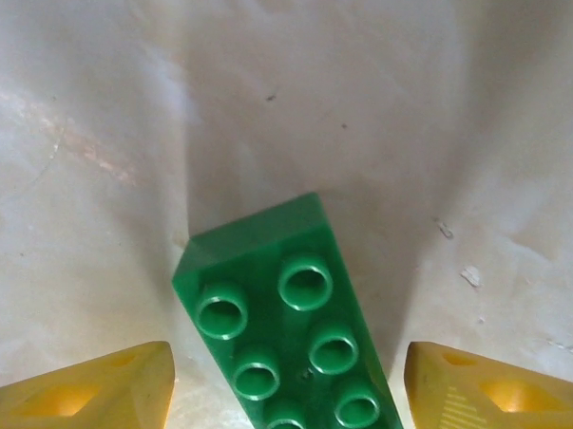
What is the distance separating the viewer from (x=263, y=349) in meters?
0.073

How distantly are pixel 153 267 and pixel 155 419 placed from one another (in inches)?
1.32

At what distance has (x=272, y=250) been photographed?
0.068 m

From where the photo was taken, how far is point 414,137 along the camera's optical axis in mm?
81

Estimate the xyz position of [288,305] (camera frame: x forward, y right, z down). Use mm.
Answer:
(72, 0, 17)

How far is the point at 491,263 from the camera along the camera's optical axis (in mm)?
93

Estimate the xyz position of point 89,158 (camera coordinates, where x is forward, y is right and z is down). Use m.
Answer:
(0.079, -0.042, -0.012)

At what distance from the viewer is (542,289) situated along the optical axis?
0.317 feet

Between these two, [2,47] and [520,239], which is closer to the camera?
[2,47]

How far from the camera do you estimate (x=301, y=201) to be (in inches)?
3.21

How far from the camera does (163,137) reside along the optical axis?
0.078 metres

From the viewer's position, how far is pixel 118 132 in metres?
0.077

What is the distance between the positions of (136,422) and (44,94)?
0.067m

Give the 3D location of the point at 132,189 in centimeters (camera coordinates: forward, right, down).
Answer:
(8.2, -3.4, -0.6)

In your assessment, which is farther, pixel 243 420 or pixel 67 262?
pixel 243 420

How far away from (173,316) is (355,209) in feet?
0.172

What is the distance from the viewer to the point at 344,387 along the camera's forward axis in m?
0.077

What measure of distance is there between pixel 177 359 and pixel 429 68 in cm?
9.3

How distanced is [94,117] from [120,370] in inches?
2.03
